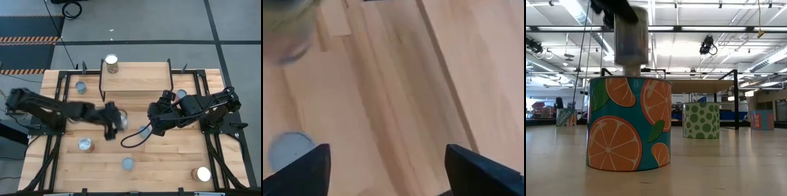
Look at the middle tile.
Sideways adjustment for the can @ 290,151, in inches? Looks like 4.5 inches left.
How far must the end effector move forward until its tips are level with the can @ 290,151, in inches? Roughly 7.7 inches ahead of the tips.
